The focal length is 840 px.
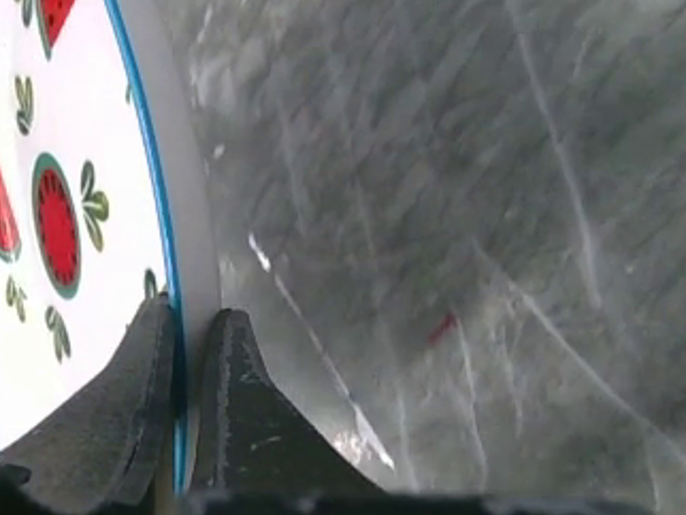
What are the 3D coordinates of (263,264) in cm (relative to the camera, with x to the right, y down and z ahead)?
(-3.5, 0.3, 35.6)

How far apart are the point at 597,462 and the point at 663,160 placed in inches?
3.96

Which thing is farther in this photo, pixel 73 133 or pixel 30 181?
pixel 30 181

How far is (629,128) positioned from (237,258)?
16.6cm

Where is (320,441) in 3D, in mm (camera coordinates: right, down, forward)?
(-3, 19, 88)

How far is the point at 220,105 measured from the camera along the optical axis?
37.3cm

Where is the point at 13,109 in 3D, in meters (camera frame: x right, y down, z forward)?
(-0.093, -0.042, 0.226)

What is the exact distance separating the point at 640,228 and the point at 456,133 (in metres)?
0.073

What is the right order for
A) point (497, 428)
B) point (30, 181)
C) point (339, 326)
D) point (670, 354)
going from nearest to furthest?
point (30, 181) < point (670, 354) < point (497, 428) < point (339, 326)

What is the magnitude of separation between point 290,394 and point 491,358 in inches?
3.40

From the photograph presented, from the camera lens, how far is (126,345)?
0.378 feet

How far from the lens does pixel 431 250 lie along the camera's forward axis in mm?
319

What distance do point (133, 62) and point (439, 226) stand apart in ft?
0.660

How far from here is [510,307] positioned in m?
0.303

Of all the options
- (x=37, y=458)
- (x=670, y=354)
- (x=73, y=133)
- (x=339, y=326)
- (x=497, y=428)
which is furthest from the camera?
(x=339, y=326)

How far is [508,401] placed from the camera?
0.302 metres

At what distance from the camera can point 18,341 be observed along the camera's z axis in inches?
9.59

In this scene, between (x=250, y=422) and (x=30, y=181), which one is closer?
(x=250, y=422)

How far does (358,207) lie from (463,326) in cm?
6.3

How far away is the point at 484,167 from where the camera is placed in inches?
12.24

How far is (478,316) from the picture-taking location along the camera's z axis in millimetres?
309

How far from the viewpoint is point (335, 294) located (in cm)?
33.8

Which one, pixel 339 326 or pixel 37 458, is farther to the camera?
pixel 339 326
